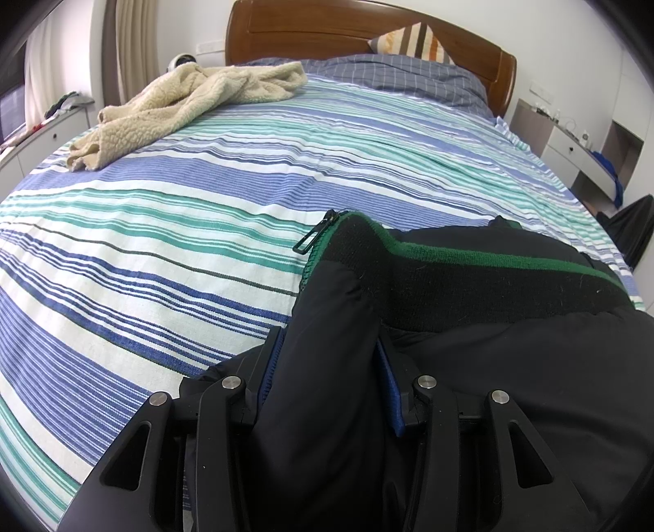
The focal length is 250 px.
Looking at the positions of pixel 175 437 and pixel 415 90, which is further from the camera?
pixel 415 90

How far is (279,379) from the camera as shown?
7.9cm

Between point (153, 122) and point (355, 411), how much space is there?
394mm

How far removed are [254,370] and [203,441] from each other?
36 millimetres

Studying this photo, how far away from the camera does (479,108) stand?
86.0 centimetres

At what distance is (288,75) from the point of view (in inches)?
20.74

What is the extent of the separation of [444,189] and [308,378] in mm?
276

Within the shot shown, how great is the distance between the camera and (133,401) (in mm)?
82

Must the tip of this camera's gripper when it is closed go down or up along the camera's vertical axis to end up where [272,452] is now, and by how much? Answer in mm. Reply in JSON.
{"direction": "down", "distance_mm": 18}

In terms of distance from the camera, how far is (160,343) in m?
0.105

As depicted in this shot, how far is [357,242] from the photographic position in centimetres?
11.1

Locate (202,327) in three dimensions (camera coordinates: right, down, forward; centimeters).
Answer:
(-6.1, 2.8, 11.5)

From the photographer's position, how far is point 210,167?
0.723 feet

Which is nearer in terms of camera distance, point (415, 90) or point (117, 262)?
point (117, 262)

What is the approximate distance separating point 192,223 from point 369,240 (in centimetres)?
12.8

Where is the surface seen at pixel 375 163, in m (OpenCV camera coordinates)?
(0.063, -0.129, 0.275)

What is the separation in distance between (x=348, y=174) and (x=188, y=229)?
0.164m

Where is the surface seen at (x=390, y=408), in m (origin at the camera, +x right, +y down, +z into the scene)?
(0.023, 0.046, 0.075)

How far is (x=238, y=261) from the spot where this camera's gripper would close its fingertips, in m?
0.067

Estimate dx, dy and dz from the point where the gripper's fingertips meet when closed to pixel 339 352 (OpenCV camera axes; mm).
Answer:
(7, -6, -42)

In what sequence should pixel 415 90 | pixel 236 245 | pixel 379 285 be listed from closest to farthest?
pixel 379 285, pixel 236 245, pixel 415 90

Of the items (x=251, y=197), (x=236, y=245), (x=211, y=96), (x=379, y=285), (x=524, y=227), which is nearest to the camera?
(x=379, y=285)

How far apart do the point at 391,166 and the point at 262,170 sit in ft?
0.504

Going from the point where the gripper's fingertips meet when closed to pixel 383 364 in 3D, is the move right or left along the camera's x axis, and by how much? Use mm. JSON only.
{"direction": "right", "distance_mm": 23}

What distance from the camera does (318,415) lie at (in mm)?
71

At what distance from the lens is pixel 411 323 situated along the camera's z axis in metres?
0.119

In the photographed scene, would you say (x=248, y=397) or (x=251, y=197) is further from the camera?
(x=251, y=197)
